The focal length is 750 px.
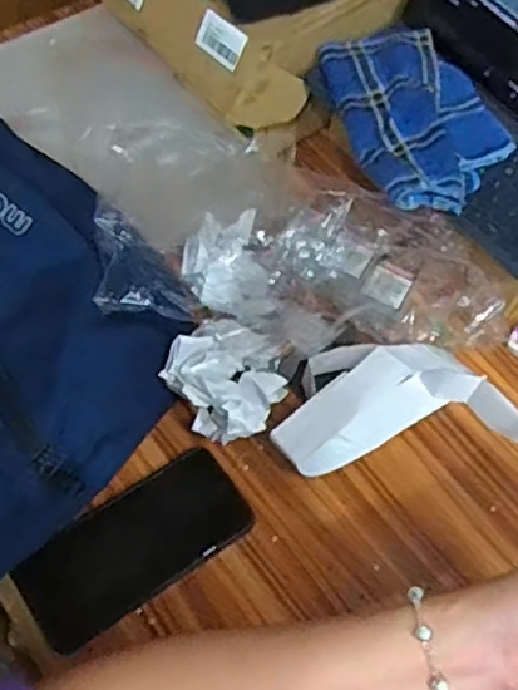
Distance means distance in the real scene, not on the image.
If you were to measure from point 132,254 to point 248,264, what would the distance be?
0.363ft

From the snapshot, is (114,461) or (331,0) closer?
(114,461)

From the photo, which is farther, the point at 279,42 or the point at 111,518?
the point at 279,42

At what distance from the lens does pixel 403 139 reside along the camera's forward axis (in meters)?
0.60

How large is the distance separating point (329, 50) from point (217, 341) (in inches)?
10.92

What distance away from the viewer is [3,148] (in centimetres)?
62.3

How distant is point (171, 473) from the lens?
1.938 feet

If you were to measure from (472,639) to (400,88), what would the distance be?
0.46 meters

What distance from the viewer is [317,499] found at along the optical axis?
584 mm

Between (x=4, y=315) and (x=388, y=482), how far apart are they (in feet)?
1.08

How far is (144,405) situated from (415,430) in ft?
0.73

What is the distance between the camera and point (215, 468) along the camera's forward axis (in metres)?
0.59

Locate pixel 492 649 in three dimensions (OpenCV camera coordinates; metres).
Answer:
(0.109, 0.142, 0.340)

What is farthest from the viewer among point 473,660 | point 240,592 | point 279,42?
point 279,42

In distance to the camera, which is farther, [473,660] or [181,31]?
[181,31]

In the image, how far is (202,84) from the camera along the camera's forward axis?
669 millimetres

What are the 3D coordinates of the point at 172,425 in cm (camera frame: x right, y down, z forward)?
(-7.0, 6.6, 60.5)

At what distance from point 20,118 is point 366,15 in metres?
0.36

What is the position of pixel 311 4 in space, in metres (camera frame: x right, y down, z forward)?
(0.045, -0.290, 0.655)

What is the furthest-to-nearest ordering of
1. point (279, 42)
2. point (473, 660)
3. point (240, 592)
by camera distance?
point (279, 42) > point (240, 592) > point (473, 660)

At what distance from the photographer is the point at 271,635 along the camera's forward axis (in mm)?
355

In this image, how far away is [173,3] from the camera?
677 mm

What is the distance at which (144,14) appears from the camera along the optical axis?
0.70 m
